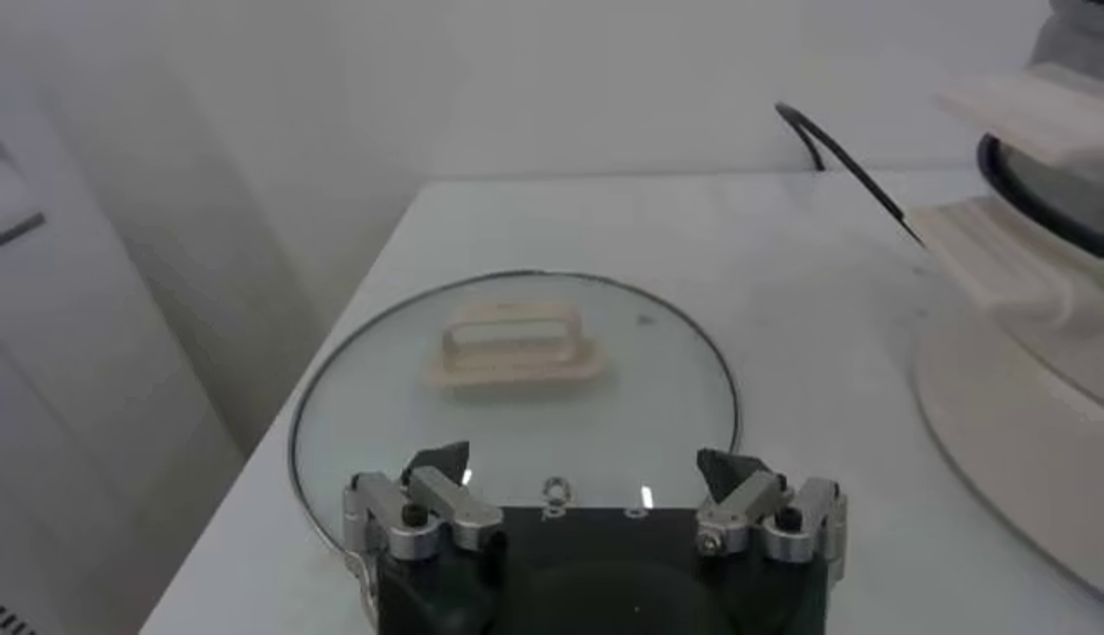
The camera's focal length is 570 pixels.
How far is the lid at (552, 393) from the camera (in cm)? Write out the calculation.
True span ≈ 28.0 cm
Edge pixels: (293, 421), (731, 375)
Span in pixels = √((731 − 293)² + (421 − 375)²) = 440 px
Depth = focal length × true span / span in pixels = 570 × 28.0 / 440 = 36.3 cm
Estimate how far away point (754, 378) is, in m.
0.374
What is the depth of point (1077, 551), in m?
0.247
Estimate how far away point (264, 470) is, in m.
0.333
